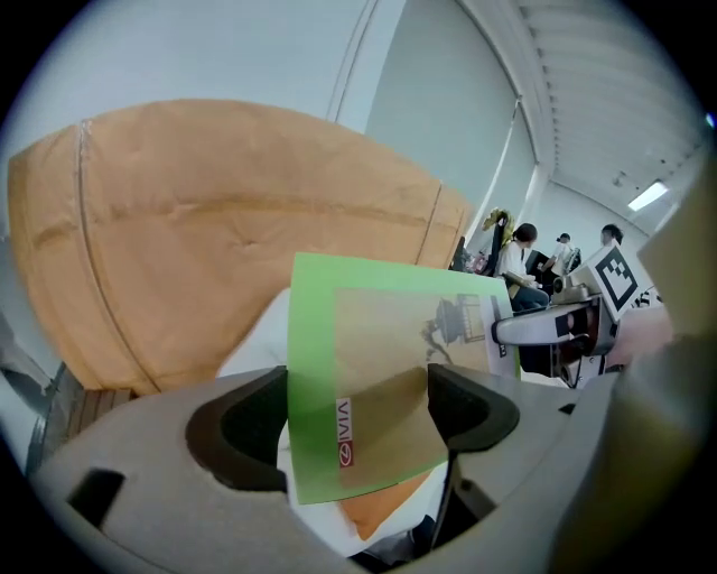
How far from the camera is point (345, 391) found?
0.322 ft

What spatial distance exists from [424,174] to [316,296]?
0.723m

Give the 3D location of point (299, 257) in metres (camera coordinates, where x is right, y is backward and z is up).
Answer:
(-0.040, -0.115, 0.019)

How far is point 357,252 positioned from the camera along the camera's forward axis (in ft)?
2.050

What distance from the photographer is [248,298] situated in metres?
0.471

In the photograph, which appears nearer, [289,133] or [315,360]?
[315,360]

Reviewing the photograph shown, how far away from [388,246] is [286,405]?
26.31 inches

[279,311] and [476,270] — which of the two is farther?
[476,270]

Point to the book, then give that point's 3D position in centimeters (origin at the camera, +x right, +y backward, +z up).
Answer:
(381, 360), at (1.7, -10.9, -5.2)

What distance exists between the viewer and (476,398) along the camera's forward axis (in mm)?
60

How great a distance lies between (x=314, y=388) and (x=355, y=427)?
0.040 m

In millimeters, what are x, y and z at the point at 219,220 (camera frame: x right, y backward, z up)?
(-337, -333, 155)

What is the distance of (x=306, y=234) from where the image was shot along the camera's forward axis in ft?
1.589

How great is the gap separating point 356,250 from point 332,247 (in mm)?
102

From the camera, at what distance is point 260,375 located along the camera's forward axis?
8.4 cm

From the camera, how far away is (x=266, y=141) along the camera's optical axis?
0.976 ft

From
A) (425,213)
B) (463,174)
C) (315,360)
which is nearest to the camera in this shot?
(315,360)

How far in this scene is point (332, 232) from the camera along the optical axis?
526mm
